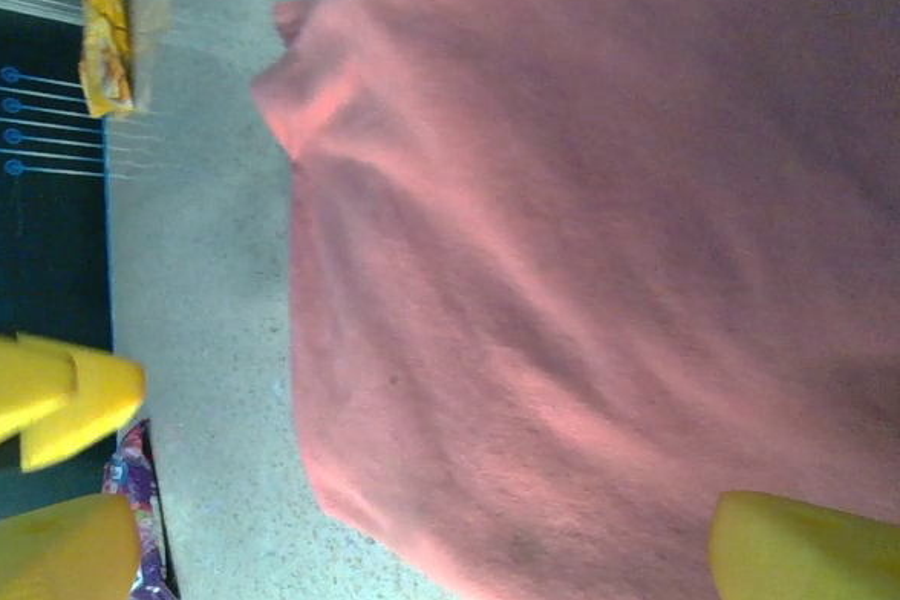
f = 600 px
**Would the gripper still be short of the cloth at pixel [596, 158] after advancing 20 cm in the direction it points? Return a boolean.**
false

**how far left right up down to get on the cloth
I need it in cm. Digits only. Positive means right and up.**
+4.4, +3.8

